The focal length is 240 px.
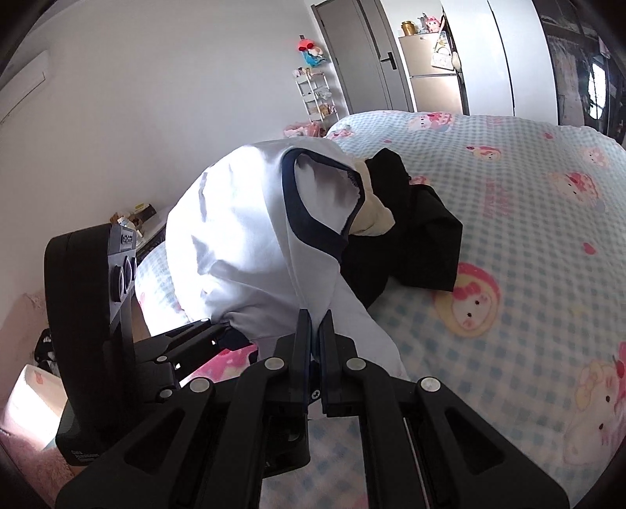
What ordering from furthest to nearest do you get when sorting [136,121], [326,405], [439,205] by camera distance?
[136,121]
[439,205]
[326,405]

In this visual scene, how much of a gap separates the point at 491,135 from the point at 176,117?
203.1 centimetres

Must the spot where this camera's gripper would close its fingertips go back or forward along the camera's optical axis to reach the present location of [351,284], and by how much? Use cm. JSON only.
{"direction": "forward", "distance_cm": 18.0}

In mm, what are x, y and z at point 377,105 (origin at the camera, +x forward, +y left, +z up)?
(2376, -779, 1777)

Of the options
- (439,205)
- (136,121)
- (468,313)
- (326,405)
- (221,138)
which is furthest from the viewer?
(221,138)

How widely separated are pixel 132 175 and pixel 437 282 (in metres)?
1.952

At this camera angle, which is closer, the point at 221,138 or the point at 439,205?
the point at 439,205

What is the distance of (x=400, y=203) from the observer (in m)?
0.360

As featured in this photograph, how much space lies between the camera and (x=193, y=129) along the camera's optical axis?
1588 mm

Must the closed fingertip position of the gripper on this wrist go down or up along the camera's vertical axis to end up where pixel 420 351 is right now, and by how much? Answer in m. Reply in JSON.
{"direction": "down", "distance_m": 0.078}

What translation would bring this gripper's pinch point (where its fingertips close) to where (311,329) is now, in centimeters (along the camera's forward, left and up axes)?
(-2.3, 0.1, 0.2)

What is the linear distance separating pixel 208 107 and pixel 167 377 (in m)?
2.162

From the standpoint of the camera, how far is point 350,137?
1.006m

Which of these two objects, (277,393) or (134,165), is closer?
(277,393)

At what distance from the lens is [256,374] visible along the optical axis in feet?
0.235

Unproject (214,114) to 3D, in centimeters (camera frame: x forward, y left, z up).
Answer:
(167.0, 82.6, 119.3)

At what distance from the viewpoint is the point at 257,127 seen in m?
2.000

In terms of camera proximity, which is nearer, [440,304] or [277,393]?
[277,393]

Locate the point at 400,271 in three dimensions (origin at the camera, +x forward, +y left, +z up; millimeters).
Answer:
(334, -129, -25)

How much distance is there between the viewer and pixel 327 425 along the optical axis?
8.16 inches

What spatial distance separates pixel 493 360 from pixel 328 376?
256 millimetres

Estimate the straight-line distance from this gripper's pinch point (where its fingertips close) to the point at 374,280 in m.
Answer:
0.203

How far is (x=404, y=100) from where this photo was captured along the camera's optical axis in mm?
2107

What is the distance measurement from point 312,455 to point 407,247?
30.3 centimetres

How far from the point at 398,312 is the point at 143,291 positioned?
2.078 feet

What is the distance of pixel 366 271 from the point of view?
319 millimetres

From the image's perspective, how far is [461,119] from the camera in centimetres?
75.1
